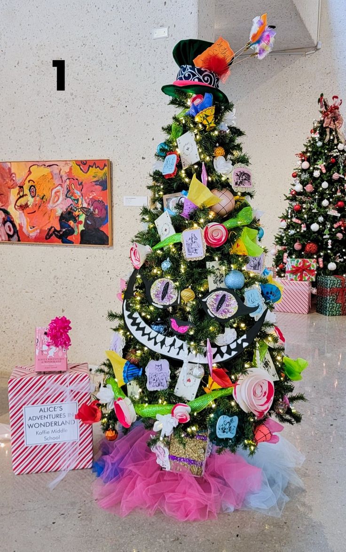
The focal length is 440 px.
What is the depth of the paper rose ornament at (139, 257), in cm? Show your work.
Edge pixels: (149, 246), (134, 268)
Actual span ~ 13.1 cm
Span in the image = sqrt((149 - 134)**2 + (268 - 246)**2) = 27 px
Distance from the camera = focal length * actual span / span in the image = 440 * 13.1 / 27 = 213.5 cm
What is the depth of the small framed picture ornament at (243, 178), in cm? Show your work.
Edge pixels: (241, 165), (241, 192)
Actual span ~ 12.9 cm
Span in the image = 192 - 165 = 27 px
Distance from the camera = focal length * actual span / span in the image = 440 * 12.9 / 27 = 210.2 cm
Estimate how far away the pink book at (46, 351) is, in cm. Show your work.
Edge pixels: (44, 327), (44, 373)
Actual span ~ 23.9 cm
Span in the image = 373 - 327 = 46 px
Distance from the camera = focal length * actual span / span in the image = 440 * 23.9 / 46 = 228.6 cm
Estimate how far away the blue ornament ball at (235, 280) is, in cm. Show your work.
Edge pixels: (224, 280), (245, 280)
Actual span ~ 9.3 cm
Span in the image = 245 - 224 = 21 px
Distance from the camera = focal length * actual span / span in the image = 440 * 9.3 / 21 = 194.9 cm
